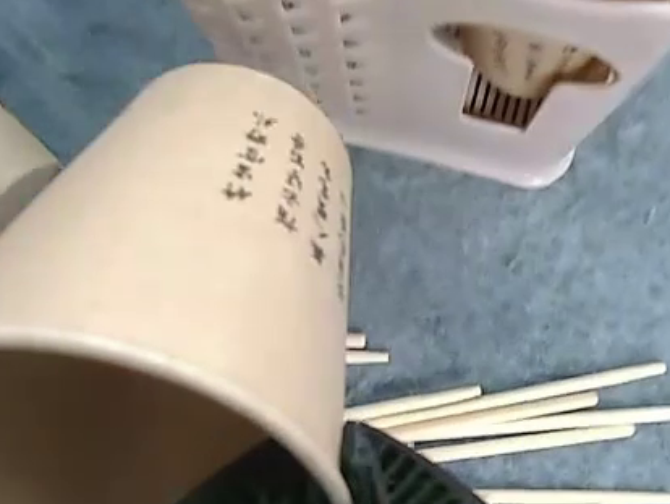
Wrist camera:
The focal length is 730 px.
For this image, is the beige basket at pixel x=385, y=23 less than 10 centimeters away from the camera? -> No.
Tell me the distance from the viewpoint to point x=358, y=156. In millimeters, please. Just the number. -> 308
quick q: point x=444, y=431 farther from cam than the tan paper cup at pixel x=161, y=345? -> Yes.
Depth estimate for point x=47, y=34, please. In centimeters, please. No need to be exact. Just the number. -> 32
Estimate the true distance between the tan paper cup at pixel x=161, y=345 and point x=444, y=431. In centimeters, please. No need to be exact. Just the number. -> 21
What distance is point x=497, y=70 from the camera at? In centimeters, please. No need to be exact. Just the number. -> 21
